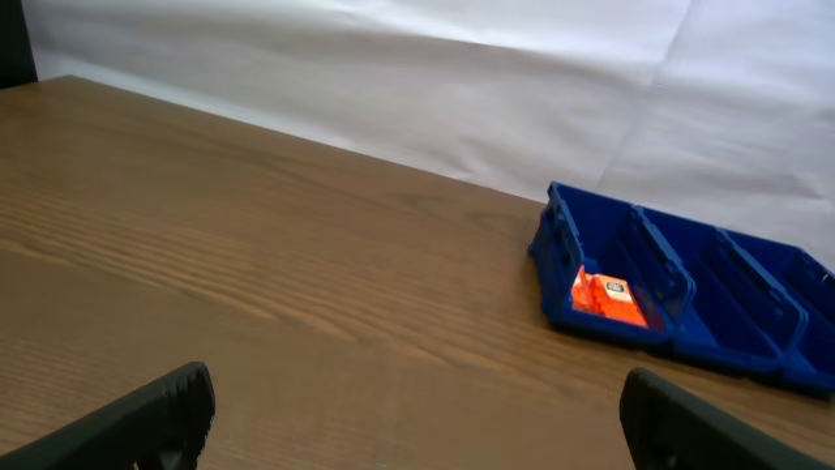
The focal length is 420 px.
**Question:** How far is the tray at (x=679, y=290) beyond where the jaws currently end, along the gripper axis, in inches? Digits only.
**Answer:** 9.5

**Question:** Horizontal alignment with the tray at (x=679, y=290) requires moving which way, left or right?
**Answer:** right

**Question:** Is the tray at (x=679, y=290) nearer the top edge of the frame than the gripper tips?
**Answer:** yes

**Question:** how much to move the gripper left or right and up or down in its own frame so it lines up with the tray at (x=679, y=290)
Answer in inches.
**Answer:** right 8.4 / down 4.9

